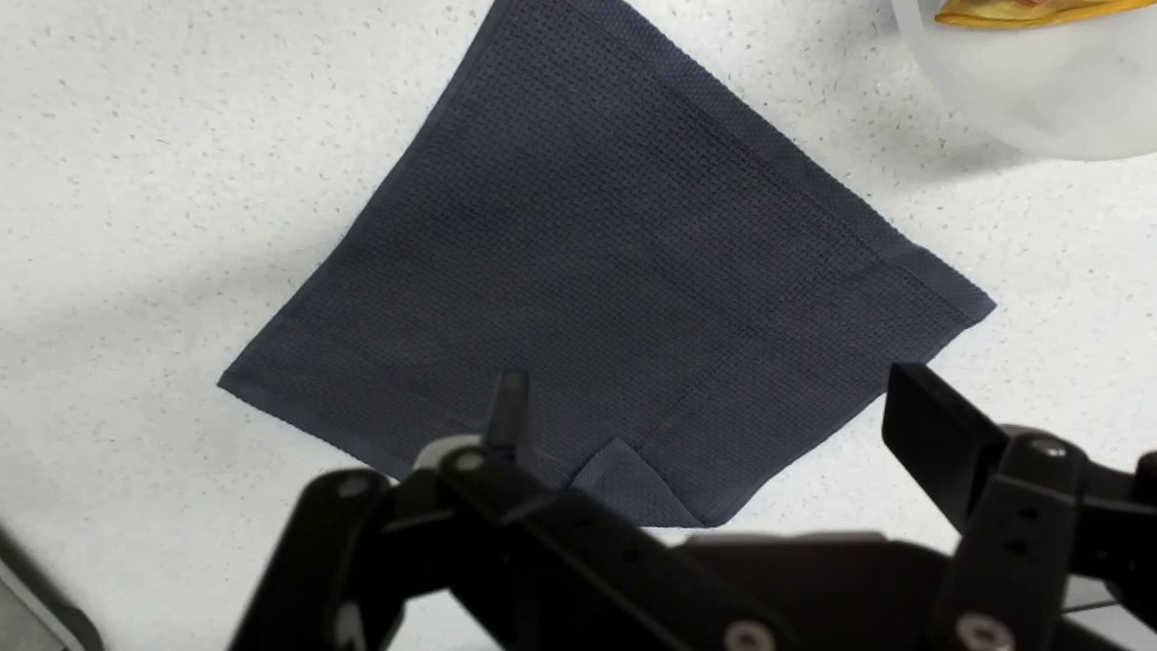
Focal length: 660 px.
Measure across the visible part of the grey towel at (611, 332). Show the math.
Real span ≈ 33.2 cm
Edges: (391, 172), (790, 462)
Apparent span = √((790 - 391)² + (462 - 172)²) = 493 px
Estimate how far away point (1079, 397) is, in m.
0.45
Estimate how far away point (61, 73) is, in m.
0.35
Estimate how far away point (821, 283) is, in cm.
40.9
